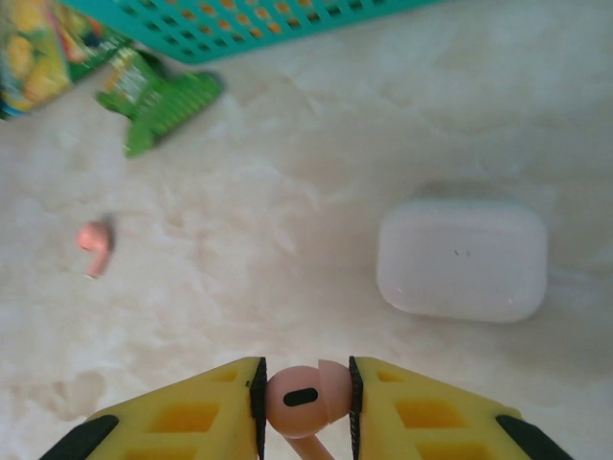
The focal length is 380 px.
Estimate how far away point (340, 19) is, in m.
0.19
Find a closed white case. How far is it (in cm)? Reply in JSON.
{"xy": [462, 258], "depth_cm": 13.4}
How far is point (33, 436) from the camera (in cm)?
21.0
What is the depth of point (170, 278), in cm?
20.2
